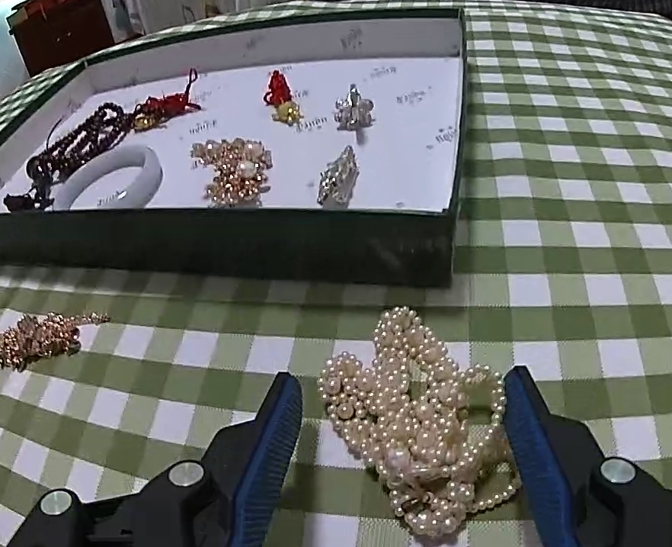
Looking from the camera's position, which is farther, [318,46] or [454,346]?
[318,46]

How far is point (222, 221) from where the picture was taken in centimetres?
15.4

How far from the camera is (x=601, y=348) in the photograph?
0.131 metres

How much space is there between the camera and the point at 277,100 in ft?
0.870

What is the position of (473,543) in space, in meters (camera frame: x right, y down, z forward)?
(0.033, 0.070, 0.102)

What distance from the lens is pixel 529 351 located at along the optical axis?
0.136 m

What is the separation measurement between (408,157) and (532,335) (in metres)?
0.108

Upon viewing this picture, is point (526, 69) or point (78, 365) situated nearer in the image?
point (78, 365)

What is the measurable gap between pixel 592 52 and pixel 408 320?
0.911ft

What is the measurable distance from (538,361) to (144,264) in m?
0.158

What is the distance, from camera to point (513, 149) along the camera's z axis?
0.208 m

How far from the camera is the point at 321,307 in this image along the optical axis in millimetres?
163

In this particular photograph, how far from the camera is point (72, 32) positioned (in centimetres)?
167.9

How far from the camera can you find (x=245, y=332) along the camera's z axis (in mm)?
162

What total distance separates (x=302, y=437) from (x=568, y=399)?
80mm

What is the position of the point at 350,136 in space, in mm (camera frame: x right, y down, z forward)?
(6, -70, 232)

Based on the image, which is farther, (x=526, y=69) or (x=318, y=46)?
(x=318, y=46)
